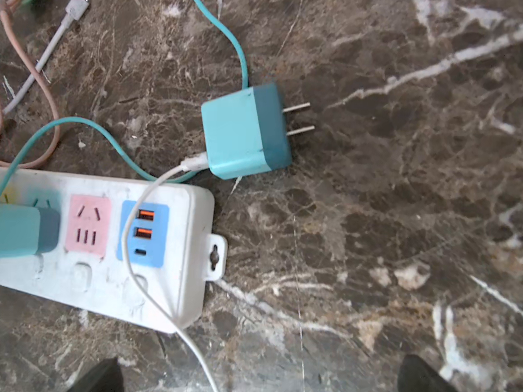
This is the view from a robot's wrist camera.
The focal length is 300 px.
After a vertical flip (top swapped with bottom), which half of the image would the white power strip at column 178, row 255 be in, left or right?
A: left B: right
A
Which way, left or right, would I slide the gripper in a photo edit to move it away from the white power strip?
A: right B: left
A
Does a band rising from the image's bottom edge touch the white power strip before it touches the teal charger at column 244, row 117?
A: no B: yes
B
